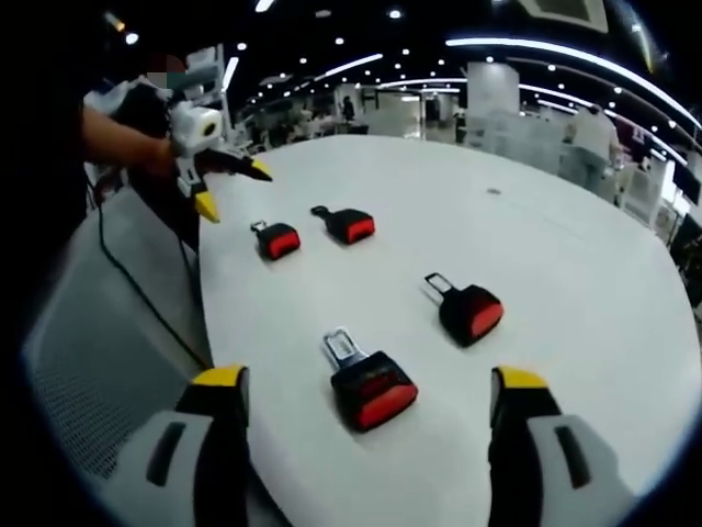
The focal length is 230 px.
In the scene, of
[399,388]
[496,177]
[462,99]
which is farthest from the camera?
[462,99]

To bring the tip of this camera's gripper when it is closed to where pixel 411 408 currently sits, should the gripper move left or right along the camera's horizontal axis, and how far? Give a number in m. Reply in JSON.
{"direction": "right", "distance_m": 0.036}

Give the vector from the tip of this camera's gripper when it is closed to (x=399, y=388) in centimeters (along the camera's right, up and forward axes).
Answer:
(2.4, -1.8, 1.3)

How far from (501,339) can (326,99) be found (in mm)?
6066

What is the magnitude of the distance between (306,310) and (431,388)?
0.474 feet

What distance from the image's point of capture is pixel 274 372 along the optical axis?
178mm

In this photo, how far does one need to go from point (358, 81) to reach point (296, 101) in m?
1.591

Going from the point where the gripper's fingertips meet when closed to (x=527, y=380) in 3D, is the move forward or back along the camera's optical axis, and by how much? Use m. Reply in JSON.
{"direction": "back", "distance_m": 0.047}

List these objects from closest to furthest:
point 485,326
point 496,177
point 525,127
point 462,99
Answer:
point 485,326 < point 496,177 < point 525,127 < point 462,99

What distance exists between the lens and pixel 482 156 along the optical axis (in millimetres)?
829

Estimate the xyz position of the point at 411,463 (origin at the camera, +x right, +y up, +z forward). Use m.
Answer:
(0.037, -0.132, 0.112)

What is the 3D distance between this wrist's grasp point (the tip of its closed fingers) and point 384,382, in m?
0.024

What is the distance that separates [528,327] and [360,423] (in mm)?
187

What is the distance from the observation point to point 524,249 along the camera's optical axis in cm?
28.7

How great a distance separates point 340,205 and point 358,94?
5.723 metres

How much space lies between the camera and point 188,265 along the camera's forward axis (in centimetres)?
31.8

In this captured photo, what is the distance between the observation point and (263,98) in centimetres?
421.5

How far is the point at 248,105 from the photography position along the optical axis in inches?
166.59

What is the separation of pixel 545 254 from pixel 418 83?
601.0cm

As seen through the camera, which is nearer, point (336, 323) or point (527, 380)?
point (527, 380)

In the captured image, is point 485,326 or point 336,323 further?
point 336,323

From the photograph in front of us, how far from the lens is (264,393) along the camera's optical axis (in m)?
0.162

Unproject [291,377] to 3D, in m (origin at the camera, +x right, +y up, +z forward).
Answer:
(-0.056, -0.091, 0.175)

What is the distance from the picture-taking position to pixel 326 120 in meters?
4.648

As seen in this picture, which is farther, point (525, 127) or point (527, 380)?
point (525, 127)

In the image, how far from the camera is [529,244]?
0.976 ft

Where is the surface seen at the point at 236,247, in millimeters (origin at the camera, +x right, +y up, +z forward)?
(-207, 36, 356)
